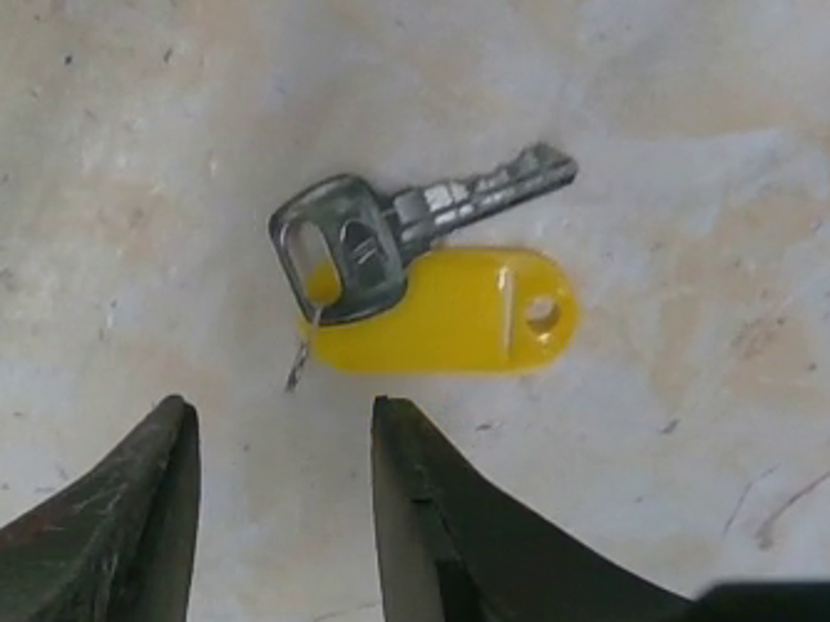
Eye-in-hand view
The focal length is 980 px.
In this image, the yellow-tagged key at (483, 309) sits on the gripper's right.
